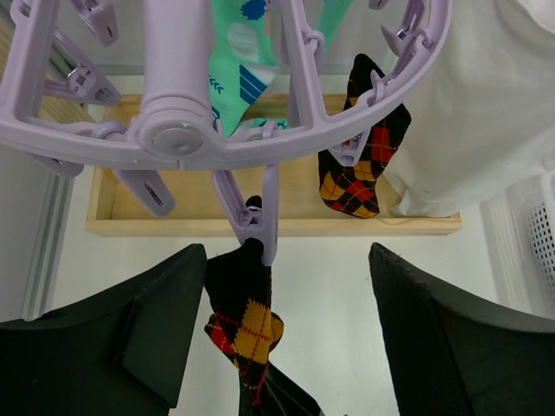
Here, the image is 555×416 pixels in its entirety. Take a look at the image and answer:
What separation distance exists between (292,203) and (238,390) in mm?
294

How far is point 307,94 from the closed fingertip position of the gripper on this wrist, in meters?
0.066

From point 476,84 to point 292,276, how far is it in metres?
0.353

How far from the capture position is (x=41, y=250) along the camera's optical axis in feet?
1.882

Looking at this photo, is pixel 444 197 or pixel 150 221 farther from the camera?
pixel 150 221

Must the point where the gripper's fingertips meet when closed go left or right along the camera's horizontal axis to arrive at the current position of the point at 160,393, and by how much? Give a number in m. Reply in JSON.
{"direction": "left", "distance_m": 0.037}

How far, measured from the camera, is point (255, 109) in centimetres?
59.2

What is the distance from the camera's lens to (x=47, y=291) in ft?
1.771

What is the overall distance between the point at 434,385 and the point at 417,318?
1.7 centimetres

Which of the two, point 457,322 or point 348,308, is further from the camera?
point 348,308

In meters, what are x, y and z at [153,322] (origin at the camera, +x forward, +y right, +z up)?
(0.095, -0.036, -0.032)

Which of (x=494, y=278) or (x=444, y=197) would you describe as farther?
(x=494, y=278)

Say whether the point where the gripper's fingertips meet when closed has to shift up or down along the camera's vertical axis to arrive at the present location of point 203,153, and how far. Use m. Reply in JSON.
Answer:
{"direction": "up", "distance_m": 0.036}

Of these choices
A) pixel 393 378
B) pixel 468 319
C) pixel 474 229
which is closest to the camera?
pixel 468 319

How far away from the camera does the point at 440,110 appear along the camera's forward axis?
389 millimetres

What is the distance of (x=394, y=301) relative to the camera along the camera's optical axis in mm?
113

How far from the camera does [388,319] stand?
0.121 m

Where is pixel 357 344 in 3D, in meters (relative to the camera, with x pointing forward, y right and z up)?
(0.504, 0.113, -0.203)

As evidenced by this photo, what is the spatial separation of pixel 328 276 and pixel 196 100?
466mm

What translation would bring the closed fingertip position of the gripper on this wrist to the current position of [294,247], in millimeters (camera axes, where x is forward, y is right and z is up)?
(397, 19, -43)

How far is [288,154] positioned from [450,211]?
427mm

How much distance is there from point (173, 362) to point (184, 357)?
0.039 feet

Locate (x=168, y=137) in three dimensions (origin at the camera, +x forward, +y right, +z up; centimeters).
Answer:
(9.6, -3.2, 2.0)

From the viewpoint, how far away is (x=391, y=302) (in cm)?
11.5

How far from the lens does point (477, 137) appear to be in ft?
1.128

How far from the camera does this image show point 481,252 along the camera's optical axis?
0.545 m

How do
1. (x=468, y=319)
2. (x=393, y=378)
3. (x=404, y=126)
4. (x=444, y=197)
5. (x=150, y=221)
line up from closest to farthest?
(x=468, y=319) < (x=393, y=378) < (x=404, y=126) < (x=444, y=197) < (x=150, y=221)
